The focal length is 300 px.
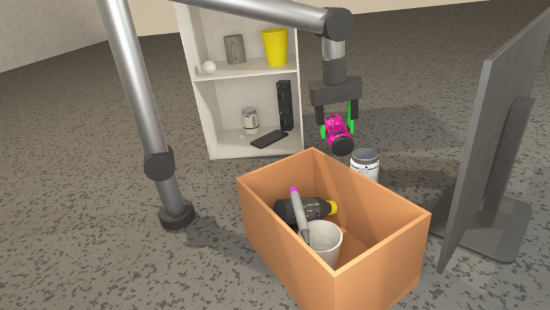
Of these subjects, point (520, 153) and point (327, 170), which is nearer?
point (327, 170)

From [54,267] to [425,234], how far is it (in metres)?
0.78

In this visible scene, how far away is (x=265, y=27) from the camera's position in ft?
3.48

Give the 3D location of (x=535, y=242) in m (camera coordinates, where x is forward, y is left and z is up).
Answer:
(0.615, -0.526, -0.177)

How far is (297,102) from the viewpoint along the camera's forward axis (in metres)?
1.19

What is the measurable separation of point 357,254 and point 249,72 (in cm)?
60.0

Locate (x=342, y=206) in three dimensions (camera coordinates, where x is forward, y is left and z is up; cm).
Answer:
(67.3, -14.9, -11.3)

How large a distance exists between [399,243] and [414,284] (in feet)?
0.50

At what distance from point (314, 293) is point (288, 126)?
77.3 centimetres

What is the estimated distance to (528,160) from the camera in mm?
862

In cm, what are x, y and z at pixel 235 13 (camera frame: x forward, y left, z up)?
(60.2, 7.8, 28.0)

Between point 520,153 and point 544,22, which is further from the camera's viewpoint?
point 520,153

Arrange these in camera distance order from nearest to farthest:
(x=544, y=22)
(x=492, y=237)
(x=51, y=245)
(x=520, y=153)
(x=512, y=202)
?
(x=544, y=22), (x=492, y=237), (x=512, y=202), (x=51, y=245), (x=520, y=153)

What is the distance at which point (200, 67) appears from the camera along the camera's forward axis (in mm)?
1004

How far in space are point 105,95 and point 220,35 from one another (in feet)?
4.06

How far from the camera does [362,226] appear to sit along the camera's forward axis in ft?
2.08

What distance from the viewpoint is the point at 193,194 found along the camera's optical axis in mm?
888

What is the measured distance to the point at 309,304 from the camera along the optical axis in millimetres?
501

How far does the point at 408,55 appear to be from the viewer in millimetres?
2041

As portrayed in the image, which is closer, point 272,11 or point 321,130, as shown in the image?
point 272,11

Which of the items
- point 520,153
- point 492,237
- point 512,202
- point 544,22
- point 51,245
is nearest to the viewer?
point 544,22

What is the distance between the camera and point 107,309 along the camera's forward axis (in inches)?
22.88

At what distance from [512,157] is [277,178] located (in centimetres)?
45.1
